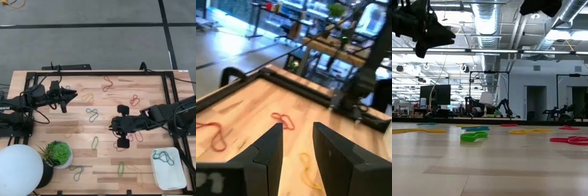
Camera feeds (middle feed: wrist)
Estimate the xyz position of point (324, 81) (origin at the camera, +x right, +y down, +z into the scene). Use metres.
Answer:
(0.524, -0.285, 3.079)

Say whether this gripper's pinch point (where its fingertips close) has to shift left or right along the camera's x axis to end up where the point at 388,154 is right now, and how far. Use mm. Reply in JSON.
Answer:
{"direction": "right", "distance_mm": 286}

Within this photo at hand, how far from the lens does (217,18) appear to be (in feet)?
15.909

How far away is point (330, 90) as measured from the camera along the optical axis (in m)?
0.834

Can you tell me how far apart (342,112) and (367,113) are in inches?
5.00

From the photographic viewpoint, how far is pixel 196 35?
11.414 feet

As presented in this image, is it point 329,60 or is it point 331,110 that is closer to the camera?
point 331,110

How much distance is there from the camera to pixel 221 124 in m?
0.430

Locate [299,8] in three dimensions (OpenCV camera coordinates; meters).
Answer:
(0.115, -2.061, 4.076)

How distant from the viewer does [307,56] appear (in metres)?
1.976

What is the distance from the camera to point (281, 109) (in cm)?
58.1

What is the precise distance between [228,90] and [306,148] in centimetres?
30.6

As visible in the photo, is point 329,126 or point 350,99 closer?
point 329,126

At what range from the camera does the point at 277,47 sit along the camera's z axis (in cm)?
461.4

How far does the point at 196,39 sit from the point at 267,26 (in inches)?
81.05

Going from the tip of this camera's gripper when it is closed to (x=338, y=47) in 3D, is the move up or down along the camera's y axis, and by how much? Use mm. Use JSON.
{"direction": "up", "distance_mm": 589}

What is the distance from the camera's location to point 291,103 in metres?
0.630

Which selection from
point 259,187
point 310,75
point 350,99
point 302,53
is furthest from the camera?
point 310,75

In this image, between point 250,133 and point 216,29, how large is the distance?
463.7 cm

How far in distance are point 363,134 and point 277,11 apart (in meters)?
4.101

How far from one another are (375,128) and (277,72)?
46.5 cm

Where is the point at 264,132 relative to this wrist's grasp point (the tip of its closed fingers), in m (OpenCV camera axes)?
(-0.082, 0.069, 0.350)

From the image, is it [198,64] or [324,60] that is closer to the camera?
[198,64]

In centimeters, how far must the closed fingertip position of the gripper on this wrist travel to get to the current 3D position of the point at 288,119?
43.6

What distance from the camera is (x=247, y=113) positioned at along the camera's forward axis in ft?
1.646

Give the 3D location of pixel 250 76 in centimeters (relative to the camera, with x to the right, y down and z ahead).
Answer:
(-17.0, -8.3, 67.6)

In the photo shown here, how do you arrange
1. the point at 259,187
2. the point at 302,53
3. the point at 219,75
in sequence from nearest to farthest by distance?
the point at 259,187
the point at 219,75
the point at 302,53
